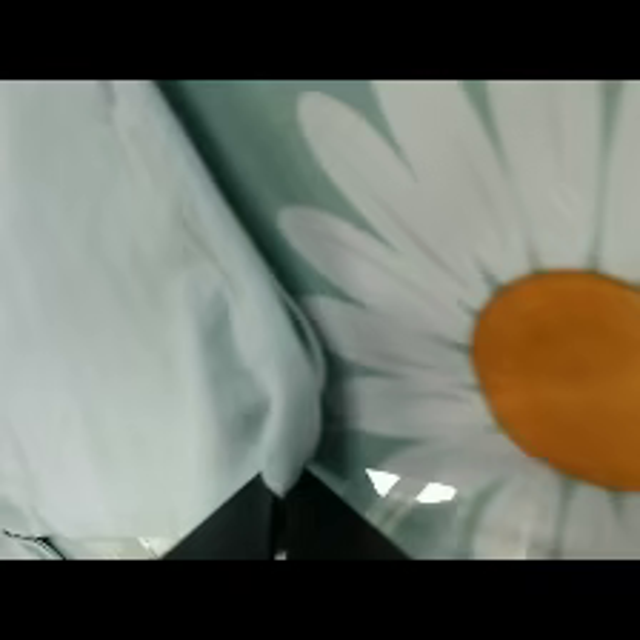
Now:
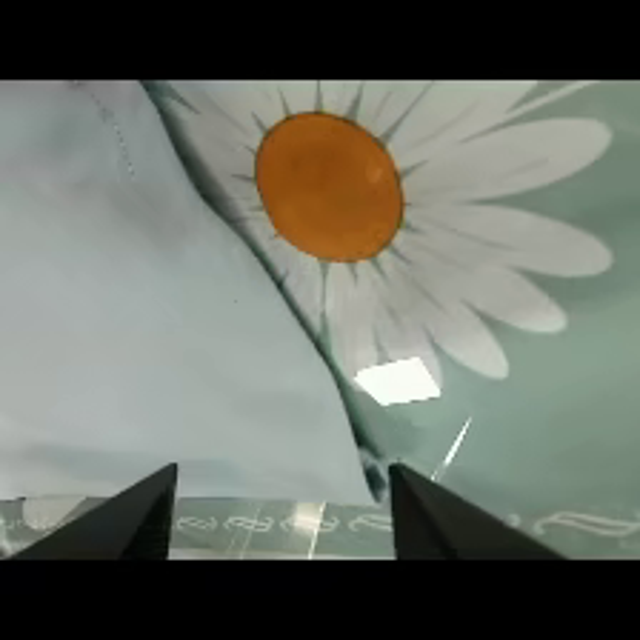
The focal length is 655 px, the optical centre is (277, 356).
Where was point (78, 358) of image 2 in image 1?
[162, 502]
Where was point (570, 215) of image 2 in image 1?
out of view
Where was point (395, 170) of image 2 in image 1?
out of view
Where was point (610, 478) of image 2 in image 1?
out of view
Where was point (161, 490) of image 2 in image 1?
on the gripper
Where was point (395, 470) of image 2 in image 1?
on the gripper
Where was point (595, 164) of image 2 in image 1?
out of view
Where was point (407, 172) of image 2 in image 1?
out of view
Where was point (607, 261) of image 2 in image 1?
out of view
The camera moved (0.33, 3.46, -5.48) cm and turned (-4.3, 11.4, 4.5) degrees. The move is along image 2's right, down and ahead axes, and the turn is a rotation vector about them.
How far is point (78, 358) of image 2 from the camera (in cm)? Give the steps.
Same point in image 1: (162, 502)
Lens distortion: small
Without the rotation = (162, 502) rotated by (4.3, -11.4, -4.5) degrees = (34, 472)
Disparity in y = 472 - 358 = 114 px
Pixels from centre = 472 - 356 = 116 px
Depth = (focal length · move down - pixels from centre · move ahead) / disparity = (655 · 3.46 - 116 · (-5.48)) / 114 = (2266.3 - (-635.68)) / 114 = 2901.98 / 114 = 25.5 cm
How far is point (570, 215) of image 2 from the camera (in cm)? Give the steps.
Same point in image 1: out of view, so can't triangulate
Estimated depth ≈ 13.3 cm
